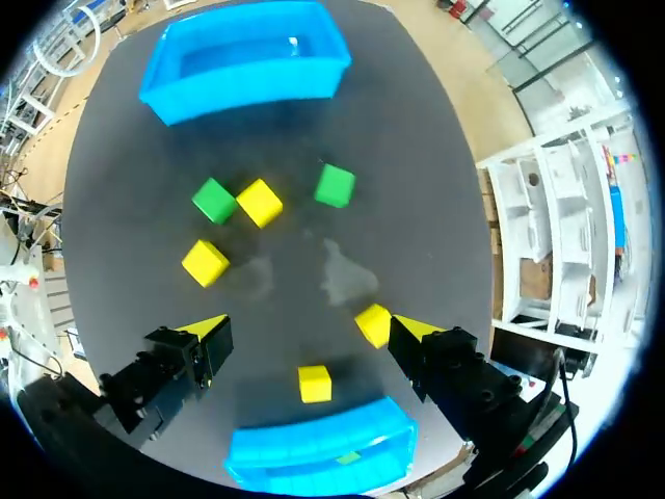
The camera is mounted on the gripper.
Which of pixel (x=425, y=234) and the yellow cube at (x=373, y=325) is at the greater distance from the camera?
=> pixel (x=425, y=234)
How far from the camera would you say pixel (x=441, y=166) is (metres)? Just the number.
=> 0.250
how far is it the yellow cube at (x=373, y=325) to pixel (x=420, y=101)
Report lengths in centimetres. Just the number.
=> 31.4
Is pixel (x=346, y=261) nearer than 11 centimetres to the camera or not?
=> no
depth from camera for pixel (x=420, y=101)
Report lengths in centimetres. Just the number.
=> 25.3
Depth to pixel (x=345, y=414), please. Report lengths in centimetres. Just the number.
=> 21.4
